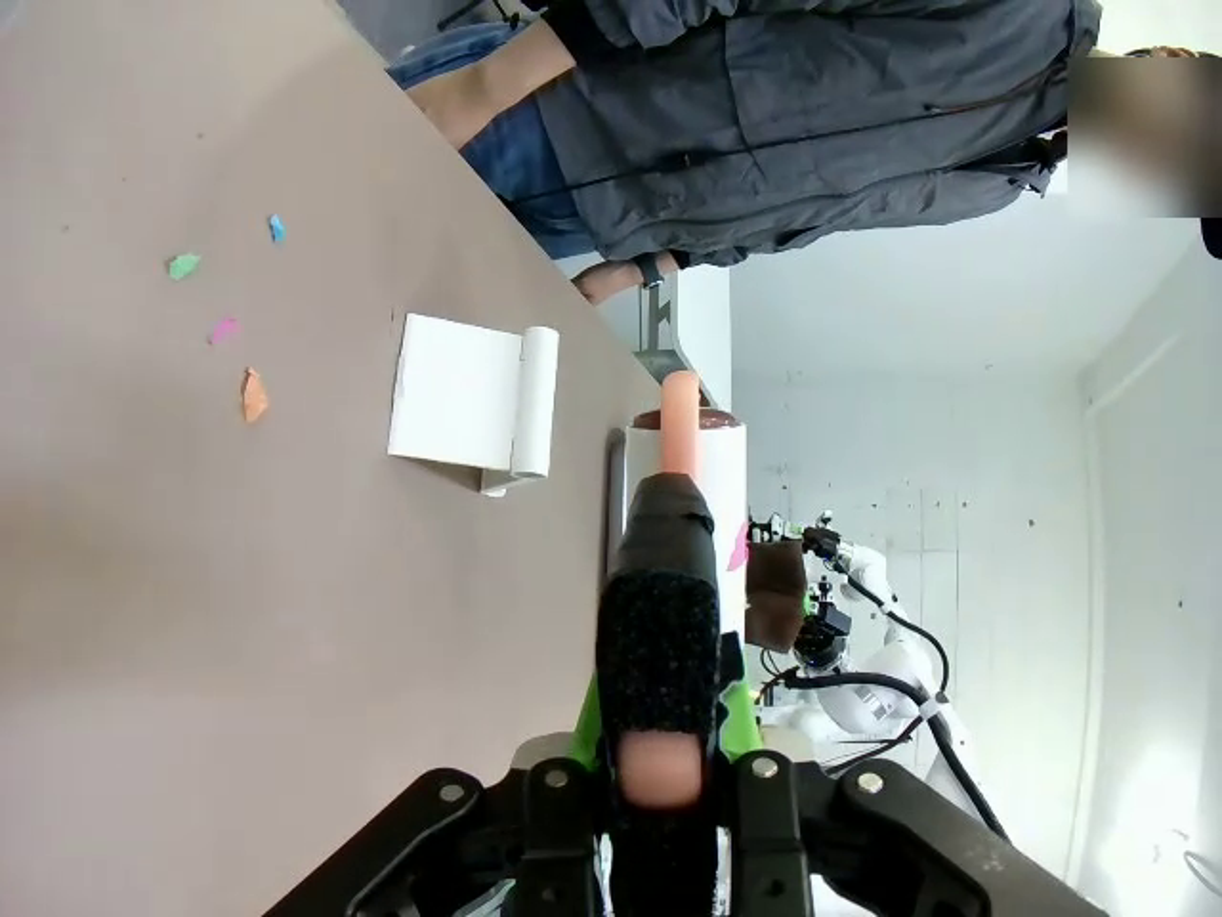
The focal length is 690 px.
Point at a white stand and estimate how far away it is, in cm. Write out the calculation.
Position in the image: (472, 386)
Opposite edges: (394, 399), (552, 415)
Apparent size = √((552 − 394)² + (415 − 399)²) = 159 px
Actual size ≈ 11.0 cm
Depth = focal length × actual size / apparent size = 690 × 11.0 / 159 = 47.7 cm
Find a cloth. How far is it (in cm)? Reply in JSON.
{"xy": [749, 125], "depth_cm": 67.3}
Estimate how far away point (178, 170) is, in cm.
27.3
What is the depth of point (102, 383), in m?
0.24
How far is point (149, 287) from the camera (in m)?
0.27
